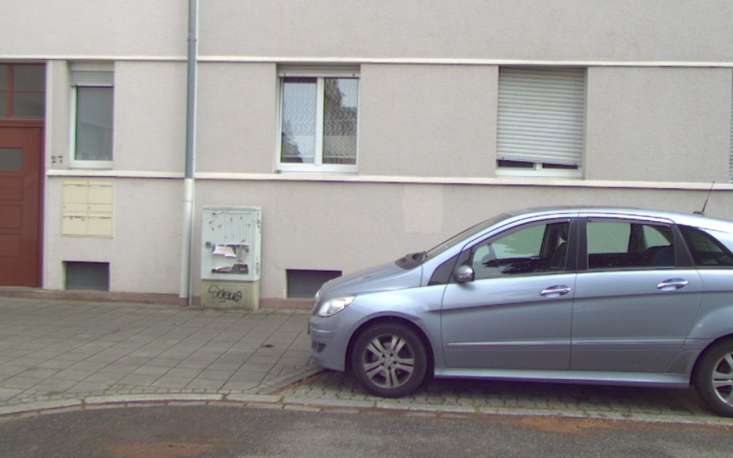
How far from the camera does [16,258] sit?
10.3 metres

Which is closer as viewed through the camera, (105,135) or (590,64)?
(590,64)

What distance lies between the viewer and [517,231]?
18.8ft

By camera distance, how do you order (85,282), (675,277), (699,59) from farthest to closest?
(85,282) > (699,59) > (675,277)

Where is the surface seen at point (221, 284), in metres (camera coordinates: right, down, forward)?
(-1.97, 0.72, 9.47)

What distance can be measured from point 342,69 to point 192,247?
3.24m

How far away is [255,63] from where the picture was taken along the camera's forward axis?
979cm

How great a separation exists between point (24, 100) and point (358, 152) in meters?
6.25

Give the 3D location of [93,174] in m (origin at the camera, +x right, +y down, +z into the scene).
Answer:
(-3.91, -0.75, 9.94)

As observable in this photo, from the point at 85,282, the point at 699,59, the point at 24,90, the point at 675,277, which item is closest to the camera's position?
the point at 675,277

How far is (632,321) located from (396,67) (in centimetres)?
530

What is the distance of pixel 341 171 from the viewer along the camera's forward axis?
9933 mm

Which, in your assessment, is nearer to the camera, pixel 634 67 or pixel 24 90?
pixel 634 67

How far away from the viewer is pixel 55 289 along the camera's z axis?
1005 cm

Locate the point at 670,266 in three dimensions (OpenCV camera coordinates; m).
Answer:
(2.42, 0.29, 5.59)

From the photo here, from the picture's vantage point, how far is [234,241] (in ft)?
31.0

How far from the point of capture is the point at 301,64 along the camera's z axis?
989cm

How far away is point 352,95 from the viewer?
10186 mm

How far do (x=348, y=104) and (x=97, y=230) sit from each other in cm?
403

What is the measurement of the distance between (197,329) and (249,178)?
2499 mm

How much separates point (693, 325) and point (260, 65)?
21.5ft

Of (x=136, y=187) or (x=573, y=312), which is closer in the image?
(x=573, y=312)

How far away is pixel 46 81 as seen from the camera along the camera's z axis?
9986mm
